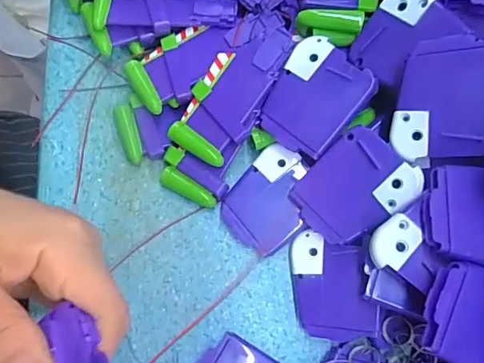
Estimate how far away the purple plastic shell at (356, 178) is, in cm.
25.1
